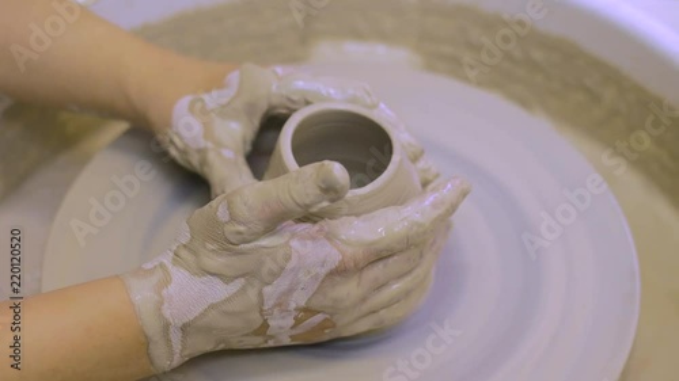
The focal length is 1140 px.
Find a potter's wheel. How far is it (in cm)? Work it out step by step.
Pixel: (471, 271)
Edges: (56, 223), (634, 267)
Apparent size = √((634 − 56)² + (267 − 223)²) = 580 px
Real size ≈ 31.3 cm
Distance = focal length × real size / apparent size = 1140 × 31.3 / 580 = 61.5 cm
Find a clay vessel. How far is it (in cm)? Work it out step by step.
Pixel: (351, 152)
Edges: (284, 125), (420, 191)
Apparent size = √((420 − 284)² + (191 − 125)²) = 151 px
Real size ≈ 7.9 cm
Distance = focal length × real size / apparent size = 1140 × 7.9 / 151 = 59.6 cm
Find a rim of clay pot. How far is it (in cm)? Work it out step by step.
Pixel: (348, 109)
Edges: (285, 122), (402, 156)
Apparent size = √((402 − 285)² + (156 − 122)²) = 122 px
Real size ≈ 6.2 cm
Distance = focal length × real size / apparent size = 1140 × 6.2 / 122 = 57.9 cm
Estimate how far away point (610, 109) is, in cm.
74.3
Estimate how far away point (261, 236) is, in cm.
51.6
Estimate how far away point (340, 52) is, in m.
0.81
